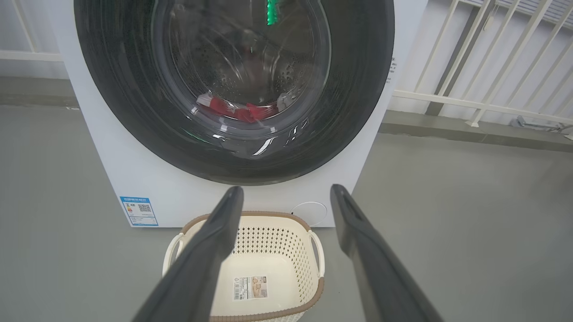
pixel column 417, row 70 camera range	54.5 in.
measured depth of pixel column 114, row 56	13.0 in.
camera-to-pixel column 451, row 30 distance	49.5 in.
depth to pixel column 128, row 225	25.0 in.
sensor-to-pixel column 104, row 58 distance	12.6 in.
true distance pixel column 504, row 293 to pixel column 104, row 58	43.5 in.
